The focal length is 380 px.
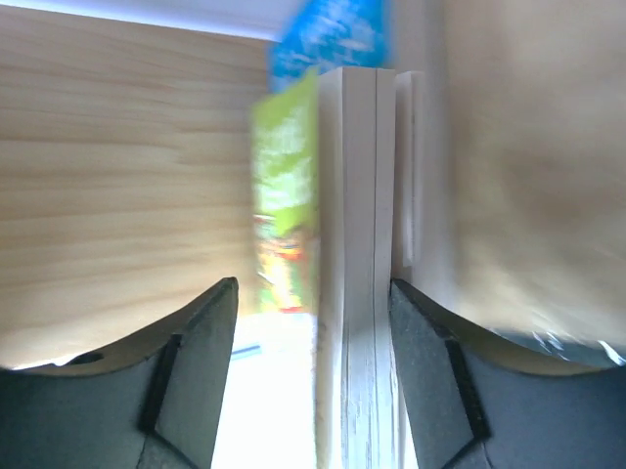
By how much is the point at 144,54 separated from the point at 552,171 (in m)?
0.24

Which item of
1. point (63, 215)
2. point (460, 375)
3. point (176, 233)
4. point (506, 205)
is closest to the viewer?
point (460, 375)

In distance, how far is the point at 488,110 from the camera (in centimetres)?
14.5

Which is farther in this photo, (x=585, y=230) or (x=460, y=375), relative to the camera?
(x=585, y=230)

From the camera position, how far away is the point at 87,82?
22.6 centimetres

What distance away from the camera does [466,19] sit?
150 millimetres

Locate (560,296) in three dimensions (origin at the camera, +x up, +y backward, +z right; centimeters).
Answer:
(-2.0, -13.0, 8.4)

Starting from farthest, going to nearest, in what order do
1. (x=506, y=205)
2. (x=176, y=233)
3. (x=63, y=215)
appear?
(x=176, y=233) → (x=63, y=215) → (x=506, y=205)

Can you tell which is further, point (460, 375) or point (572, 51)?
point (572, 51)

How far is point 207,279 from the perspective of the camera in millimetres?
255

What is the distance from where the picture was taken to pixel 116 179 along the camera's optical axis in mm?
231

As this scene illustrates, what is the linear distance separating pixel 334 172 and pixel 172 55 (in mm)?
177

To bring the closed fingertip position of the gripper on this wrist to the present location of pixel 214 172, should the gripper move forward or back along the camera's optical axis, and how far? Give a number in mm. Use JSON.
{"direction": "forward", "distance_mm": 110}

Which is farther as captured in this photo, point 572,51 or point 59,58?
point 59,58

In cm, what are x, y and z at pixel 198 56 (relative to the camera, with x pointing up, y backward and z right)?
(12.4, -25.8, -8.1)

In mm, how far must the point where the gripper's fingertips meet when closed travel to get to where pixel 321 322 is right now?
17

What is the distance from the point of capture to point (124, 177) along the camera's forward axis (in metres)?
0.23

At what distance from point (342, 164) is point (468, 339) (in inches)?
2.86

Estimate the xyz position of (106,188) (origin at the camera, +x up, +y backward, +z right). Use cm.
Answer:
(3.0, -22.9, -12.7)

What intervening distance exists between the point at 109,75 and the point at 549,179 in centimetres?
24.4

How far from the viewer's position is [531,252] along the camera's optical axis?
0.14 meters

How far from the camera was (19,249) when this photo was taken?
0.21m

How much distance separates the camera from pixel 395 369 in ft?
0.50

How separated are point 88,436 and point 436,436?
0.07 m

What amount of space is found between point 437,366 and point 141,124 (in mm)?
228

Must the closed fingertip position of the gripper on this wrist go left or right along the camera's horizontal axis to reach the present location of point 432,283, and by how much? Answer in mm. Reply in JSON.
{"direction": "right", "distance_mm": 52}

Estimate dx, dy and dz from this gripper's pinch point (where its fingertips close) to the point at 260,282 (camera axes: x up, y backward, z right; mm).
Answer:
(-10, -102, -35)
